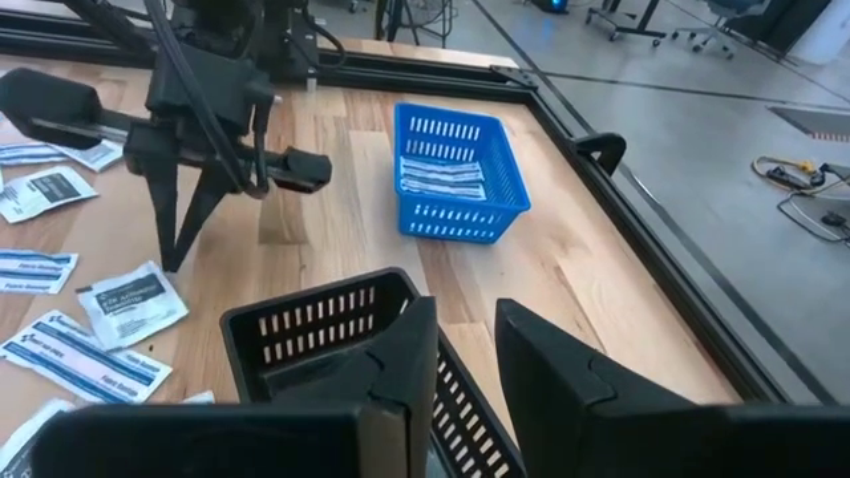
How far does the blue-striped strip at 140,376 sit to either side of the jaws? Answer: left 18.0 cm
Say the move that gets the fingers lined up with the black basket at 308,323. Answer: left 8.2 cm, then down 8.3 cm
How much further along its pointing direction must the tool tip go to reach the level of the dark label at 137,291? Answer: 16.5 cm
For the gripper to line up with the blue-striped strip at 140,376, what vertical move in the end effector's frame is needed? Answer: down 10.9 cm
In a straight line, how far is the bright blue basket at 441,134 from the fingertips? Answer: 37.9 cm
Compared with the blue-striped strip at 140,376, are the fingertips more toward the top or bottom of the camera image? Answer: top
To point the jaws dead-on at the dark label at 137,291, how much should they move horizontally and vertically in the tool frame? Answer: left 20.8 cm, then down 8.0 cm
